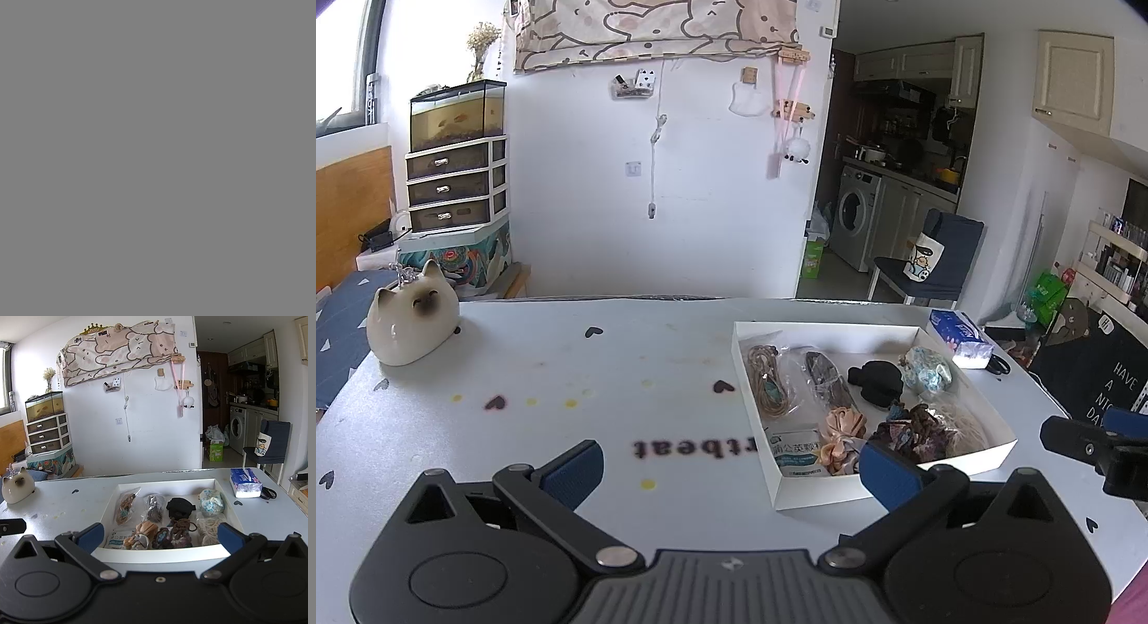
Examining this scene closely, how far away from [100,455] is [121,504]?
3.718 feet

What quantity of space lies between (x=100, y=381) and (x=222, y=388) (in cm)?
275.2

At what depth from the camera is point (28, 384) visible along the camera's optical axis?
1.250 meters

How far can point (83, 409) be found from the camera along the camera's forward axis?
1.395m

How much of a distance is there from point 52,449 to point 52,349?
3.153 feet

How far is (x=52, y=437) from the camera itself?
4.149 feet

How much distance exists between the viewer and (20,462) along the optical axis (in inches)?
49.13

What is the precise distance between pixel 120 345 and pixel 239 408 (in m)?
2.328

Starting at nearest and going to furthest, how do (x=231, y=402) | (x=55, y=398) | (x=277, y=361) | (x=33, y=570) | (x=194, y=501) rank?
(x=33, y=570), (x=194, y=501), (x=55, y=398), (x=277, y=361), (x=231, y=402)

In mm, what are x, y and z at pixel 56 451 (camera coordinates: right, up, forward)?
(-795, 162, 1275)

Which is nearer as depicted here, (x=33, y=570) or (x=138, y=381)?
(x=33, y=570)

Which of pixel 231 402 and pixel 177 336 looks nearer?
pixel 177 336

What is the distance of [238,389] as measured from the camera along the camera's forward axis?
3.104m

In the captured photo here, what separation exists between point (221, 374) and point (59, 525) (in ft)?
12.148

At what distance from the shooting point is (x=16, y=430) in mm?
1318

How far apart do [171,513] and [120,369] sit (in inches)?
48.39

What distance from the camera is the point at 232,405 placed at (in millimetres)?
2959

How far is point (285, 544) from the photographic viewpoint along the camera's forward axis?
0.202 feet

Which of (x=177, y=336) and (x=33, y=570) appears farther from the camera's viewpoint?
(x=177, y=336)

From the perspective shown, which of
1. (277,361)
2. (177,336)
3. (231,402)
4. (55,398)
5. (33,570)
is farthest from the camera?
(231,402)

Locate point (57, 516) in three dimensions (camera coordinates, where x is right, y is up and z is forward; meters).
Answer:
(-0.322, -0.150, 0.510)

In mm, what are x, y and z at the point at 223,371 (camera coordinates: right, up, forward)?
(1390, 2045, 2989)

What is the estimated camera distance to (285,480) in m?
1.612
